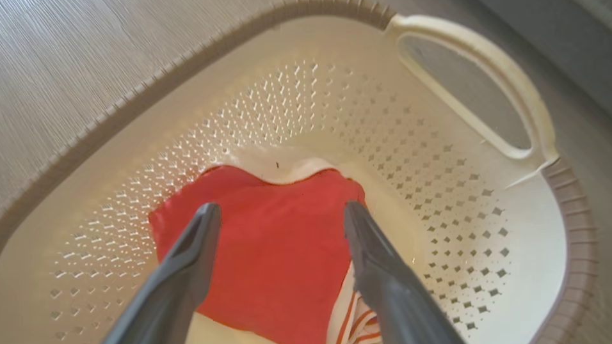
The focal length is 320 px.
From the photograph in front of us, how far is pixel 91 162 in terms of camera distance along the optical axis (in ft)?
0.557

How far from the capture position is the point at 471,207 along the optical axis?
0.204 m

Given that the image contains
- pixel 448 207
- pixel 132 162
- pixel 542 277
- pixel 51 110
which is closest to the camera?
pixel 542 277

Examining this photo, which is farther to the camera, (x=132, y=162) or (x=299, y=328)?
(x=299, y=328)

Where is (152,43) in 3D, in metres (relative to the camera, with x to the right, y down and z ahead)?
(-0.186, -0.156, 0.370)

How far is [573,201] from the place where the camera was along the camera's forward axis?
148 mm

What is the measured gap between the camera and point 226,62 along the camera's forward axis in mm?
183

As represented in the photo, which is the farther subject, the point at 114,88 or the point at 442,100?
the point at 114,88

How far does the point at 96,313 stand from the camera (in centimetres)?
22.1

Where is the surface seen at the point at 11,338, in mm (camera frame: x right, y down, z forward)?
(-165, 94, 162)

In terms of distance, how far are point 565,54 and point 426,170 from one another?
0.157 metres

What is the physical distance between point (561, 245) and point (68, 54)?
1.633ft

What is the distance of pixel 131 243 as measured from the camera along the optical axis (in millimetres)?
230

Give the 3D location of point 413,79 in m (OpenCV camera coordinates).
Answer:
(0.062, -0.053, 0.183)

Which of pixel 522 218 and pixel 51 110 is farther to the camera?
pixel 51 110

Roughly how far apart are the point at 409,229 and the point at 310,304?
0.352 ft

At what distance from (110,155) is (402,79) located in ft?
0.579

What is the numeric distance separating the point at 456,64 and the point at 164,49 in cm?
34.3

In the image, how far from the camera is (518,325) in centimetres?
16.5

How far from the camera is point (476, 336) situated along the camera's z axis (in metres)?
0.183

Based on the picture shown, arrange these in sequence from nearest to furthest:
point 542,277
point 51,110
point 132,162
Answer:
point 542,277 → point 132,162 → point 51,110

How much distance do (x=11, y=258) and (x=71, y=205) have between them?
4.0 cm

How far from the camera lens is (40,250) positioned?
0.173 m
